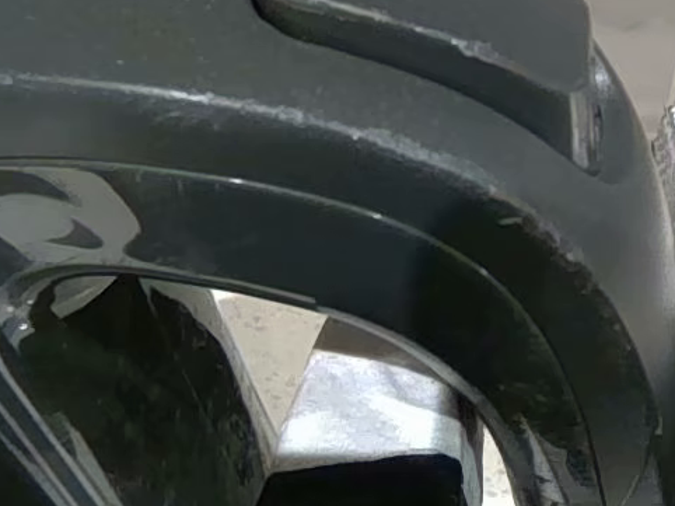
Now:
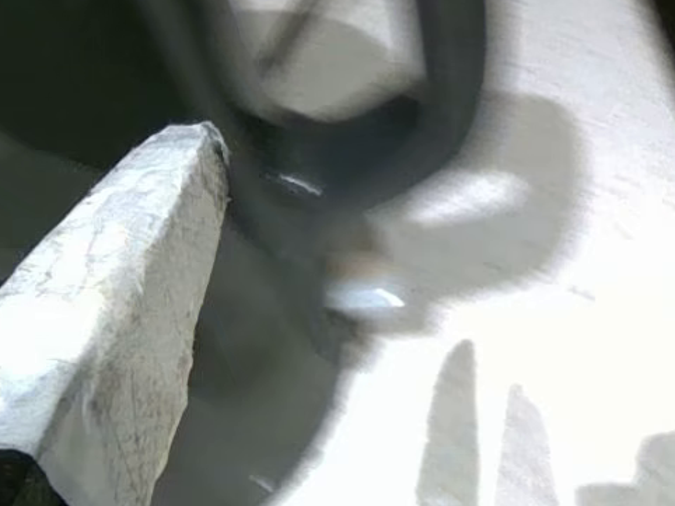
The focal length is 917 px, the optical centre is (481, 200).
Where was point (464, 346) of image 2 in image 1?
out of view
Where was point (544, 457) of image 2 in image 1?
out of view
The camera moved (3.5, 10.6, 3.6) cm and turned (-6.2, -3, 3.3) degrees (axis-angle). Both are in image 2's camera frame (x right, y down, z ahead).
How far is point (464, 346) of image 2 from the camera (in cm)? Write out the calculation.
Same point in image 1: out of view, so can't triangulate
Depth by eye ≈ 28.7 cm
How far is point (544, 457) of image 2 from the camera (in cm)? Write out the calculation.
Same point in image 1: out of view, so can't triangulate
Depth by eye ≈ 26.4 cm
